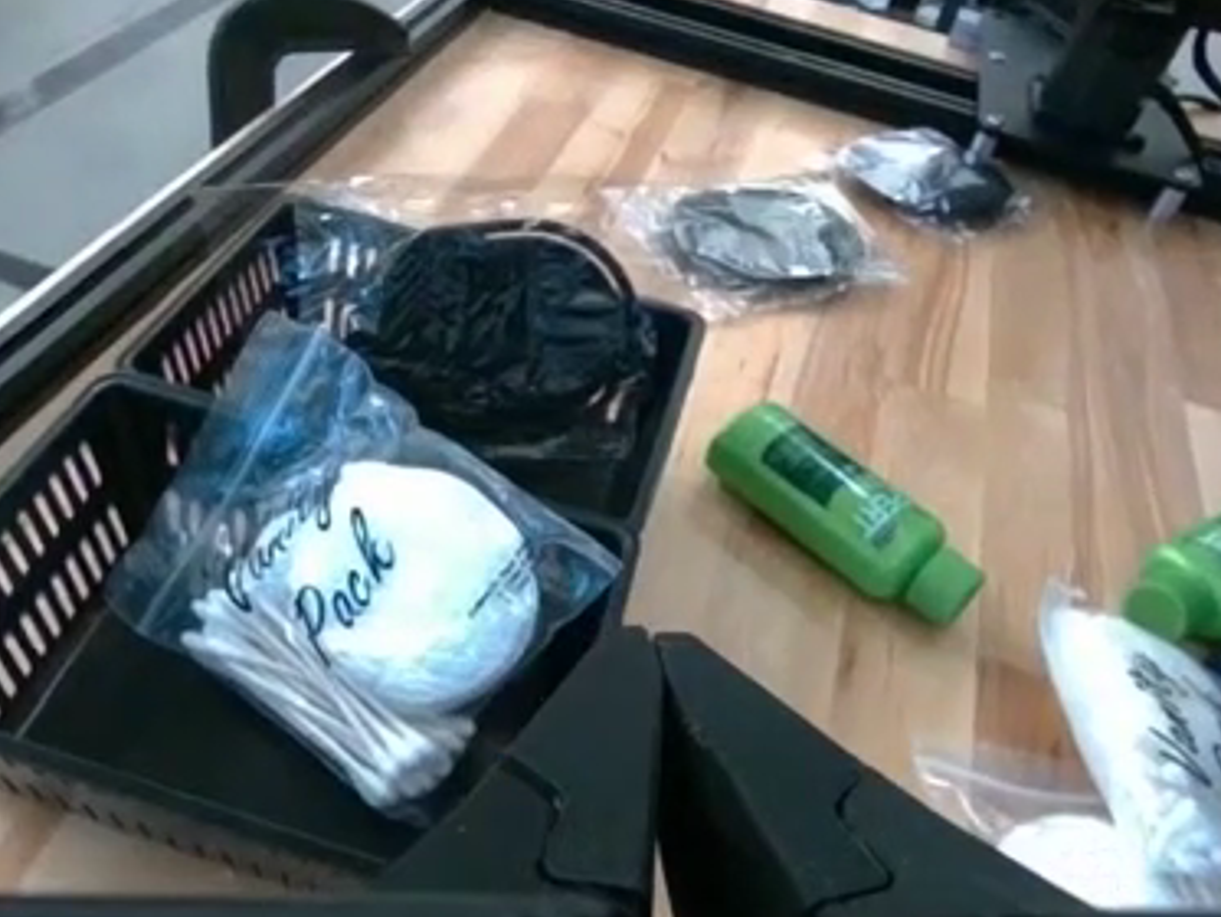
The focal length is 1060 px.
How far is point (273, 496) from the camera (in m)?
0.29
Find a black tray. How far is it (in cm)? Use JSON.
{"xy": [67, 712], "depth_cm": 28.5}
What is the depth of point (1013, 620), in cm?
36.7
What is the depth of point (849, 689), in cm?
33.4
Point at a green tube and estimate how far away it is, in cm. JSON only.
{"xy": [865, 532], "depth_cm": 35.3}
